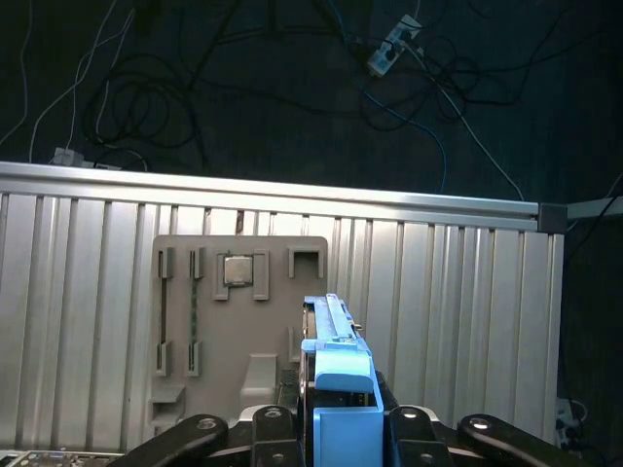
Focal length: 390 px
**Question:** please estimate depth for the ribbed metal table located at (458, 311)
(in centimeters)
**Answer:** 48.5 cm.

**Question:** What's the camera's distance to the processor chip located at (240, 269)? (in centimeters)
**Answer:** 45.3 cm.

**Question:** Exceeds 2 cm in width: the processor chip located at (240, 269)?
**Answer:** Yes.

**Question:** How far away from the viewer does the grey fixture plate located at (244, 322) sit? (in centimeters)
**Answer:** 45.9 cm.

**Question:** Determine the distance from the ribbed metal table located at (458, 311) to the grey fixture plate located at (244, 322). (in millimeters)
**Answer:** 266 mm.

